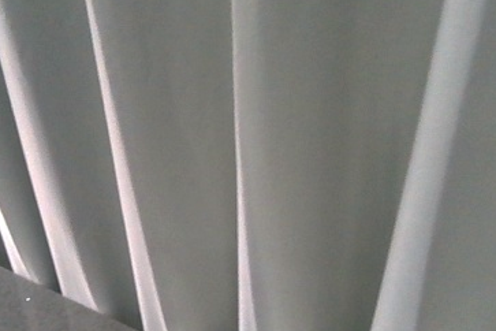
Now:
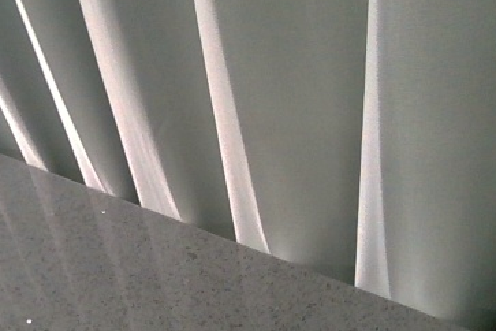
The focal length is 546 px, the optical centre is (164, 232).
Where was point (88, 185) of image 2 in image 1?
[15, 272]
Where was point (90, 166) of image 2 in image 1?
[18, 254]
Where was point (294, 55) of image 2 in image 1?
[188, 192]
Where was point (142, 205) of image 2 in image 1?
[64, 295]
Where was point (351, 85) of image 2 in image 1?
[231, 219]
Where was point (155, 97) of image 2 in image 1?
[76, 209]
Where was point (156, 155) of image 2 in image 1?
[76, 255]
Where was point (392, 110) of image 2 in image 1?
[257, 246]
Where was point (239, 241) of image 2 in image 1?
out of view
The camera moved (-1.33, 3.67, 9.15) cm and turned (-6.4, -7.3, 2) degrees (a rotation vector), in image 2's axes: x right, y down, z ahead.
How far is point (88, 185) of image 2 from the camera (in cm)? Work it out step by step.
Match in image 1: (15, 272)
Lens distortion: small
With the camera's turn undone = (15, 272) rotated by (6.4, 7.3, -2) degrees = (88, 214)
Disparity in y = 214 - 185 = 29 px
Pixels from centre = 214 - 232 = -18 px
Depth = (focal length * move down - pixels from centre * move ahead) / disparity = (546 * 3.67 - (-18) * 9.15) / 29 = (2003.82 - (-164.7)) / 29 = 2168.52 / 29 = 74.8 cm
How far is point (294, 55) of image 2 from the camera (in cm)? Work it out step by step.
Match in image 1: (188, 192)
Lens distortion: small
With the camera's turn undone = (188, 192) rotated by (6.4, 7.3, -2) degrees = (257, 127)
Disparity in y = 127 - 55 = 72 px
Pixels from centre = 127 - 232 = -105 px
Depth = (focal length * move down - pixels from centre * move ahead) / disparity = (546 * 3.67 - (-105) * 9.15) / 72 = (2003.82 - (-960.75)) / 72 = 2964.57 / 72 = 41.2 cm
